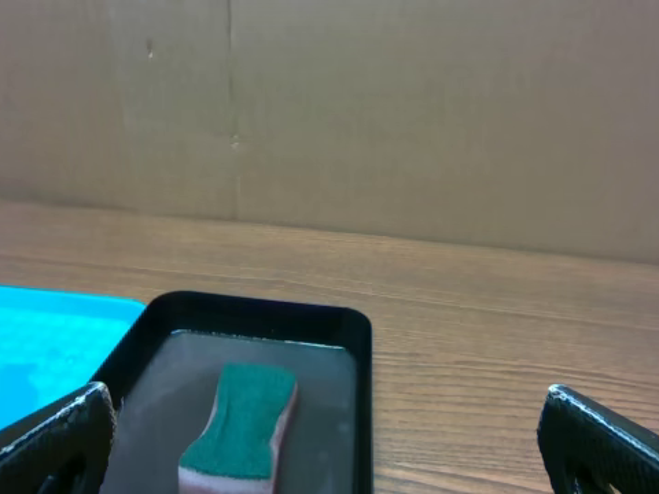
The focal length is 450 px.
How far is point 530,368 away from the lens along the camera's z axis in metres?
0.398

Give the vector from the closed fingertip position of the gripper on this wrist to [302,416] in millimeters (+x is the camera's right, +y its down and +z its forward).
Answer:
(-18, 89, 231)

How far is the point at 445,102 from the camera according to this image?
549 millimetres

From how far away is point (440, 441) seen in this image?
1.041 feet

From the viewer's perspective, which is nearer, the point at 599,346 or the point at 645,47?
the point at 599,346

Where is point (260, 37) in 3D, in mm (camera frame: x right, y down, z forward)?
(-83, -252, 531)

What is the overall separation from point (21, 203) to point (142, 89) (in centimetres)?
26.5

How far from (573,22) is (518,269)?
0.293m

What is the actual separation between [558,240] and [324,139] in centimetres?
35.6

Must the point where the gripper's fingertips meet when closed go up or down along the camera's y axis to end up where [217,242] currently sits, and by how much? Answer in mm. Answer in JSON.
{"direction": "up", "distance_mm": 41}

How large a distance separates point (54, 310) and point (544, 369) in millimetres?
455

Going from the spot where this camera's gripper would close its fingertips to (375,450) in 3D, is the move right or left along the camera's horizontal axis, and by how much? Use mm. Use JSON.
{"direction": "right", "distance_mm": 33}

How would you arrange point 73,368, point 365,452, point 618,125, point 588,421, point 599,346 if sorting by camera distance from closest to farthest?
point 588,421, point 365,452, point 73,368, point 599,346, point 618,125

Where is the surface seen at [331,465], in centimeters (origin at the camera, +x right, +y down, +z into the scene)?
(0.1, 14.3, 29.0)

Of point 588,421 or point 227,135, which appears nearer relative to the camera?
point 588,421

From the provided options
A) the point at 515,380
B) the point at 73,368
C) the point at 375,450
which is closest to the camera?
the point at 375,450

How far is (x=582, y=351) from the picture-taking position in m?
0.426

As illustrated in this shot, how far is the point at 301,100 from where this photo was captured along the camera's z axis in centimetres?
56.2

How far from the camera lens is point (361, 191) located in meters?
0.613

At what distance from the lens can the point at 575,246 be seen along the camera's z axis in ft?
2.061

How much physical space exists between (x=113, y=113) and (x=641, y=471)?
0.657 meters

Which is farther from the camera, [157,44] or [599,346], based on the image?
[157,44]

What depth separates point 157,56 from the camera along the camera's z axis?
0.551 m

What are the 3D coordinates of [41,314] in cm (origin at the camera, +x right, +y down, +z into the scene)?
(-26.9, 6.4, 41.0)

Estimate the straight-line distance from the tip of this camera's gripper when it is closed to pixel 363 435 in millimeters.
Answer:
224

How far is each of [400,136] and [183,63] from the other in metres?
0.288

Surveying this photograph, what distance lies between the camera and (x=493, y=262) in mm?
591
